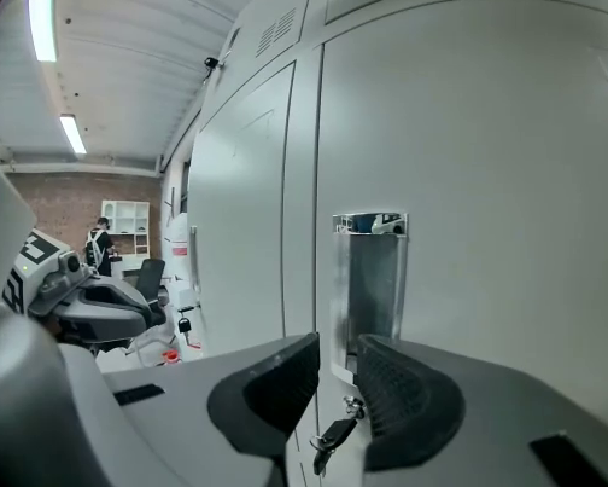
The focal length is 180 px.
Query: I'd like the distance from the camera to the chrome recessed handle located at (372, 284).
Result: 3.6 inches
Query: i need the depth for point (245, 238)
Result: 7.1 inches
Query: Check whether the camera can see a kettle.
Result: no
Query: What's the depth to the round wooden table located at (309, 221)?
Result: not in the image
